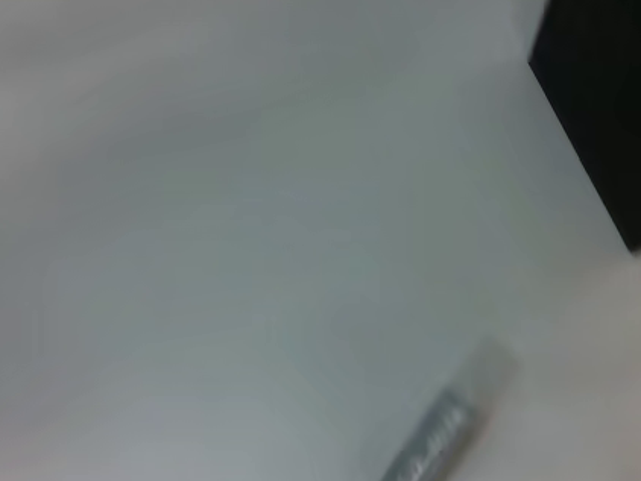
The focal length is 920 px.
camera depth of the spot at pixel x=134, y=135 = 11.4 in.
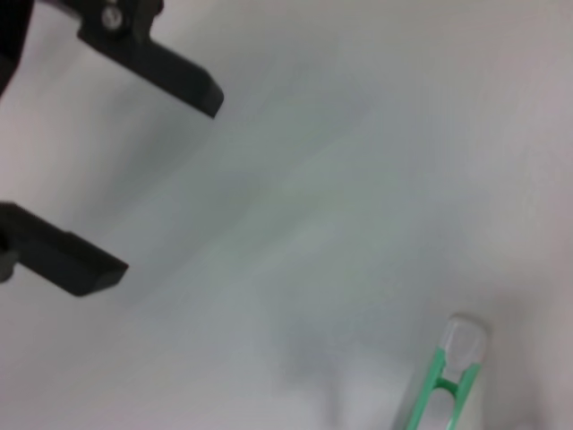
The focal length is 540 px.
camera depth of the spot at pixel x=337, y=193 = 8.5 in.
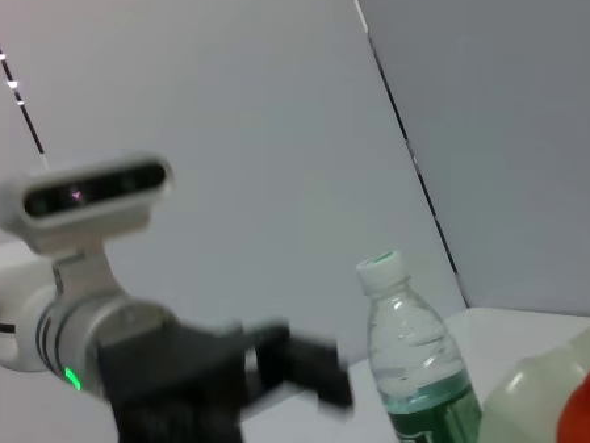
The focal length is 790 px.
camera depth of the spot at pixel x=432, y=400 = 19.5 in.
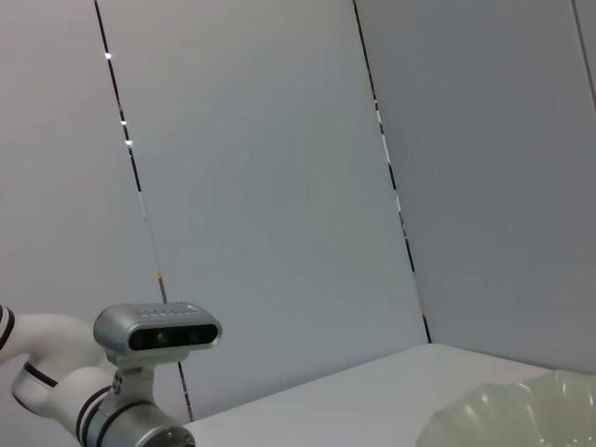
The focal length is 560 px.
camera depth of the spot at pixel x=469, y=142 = 29.5 in.
